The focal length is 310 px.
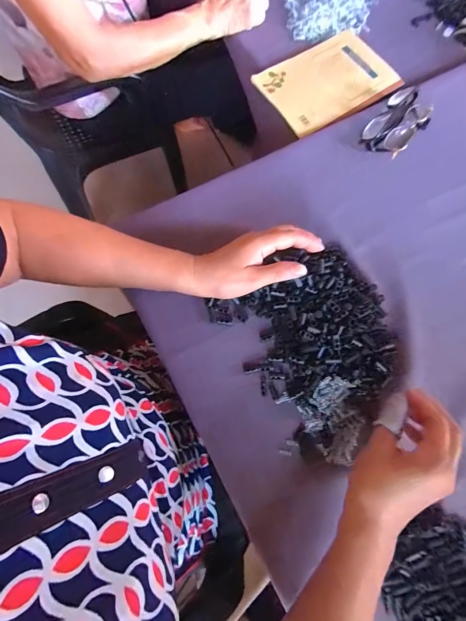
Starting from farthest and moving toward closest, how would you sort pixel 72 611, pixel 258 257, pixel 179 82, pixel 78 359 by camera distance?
pixel 179 82, pixel 258 257, pixel 78 359, pixel 72 611

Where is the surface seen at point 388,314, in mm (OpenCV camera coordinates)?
(197, 5, 385)

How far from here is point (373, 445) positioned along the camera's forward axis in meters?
0.288

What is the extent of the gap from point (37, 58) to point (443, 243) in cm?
77.2

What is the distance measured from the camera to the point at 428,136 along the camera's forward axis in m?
0.469

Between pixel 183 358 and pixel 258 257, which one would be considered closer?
pixel 258 257

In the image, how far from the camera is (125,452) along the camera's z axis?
0.241 meters

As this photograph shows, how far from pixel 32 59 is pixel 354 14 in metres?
0.602

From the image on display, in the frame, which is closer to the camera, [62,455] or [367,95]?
[62,455]

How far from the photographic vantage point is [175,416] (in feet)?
1.296

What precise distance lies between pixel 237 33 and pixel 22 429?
0.690 metres

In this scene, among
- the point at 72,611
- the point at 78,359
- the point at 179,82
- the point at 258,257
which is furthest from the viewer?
the point at 179,82

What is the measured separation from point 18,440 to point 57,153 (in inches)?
30.29

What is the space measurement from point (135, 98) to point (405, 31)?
54.0 cm

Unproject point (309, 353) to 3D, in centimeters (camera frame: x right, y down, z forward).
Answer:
(9.1, 5.1, 36.0)

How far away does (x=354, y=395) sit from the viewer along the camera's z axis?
0.357m

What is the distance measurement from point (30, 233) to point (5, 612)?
28.5 cm

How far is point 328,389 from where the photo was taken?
0.356m

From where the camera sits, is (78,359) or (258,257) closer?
(78,359)

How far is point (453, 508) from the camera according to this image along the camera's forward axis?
1.130ft

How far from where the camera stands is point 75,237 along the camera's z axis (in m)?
0.317

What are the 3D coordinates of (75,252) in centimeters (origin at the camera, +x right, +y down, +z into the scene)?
(-16.5, -6.1, 31.9)

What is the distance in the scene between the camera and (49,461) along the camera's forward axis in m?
0.200
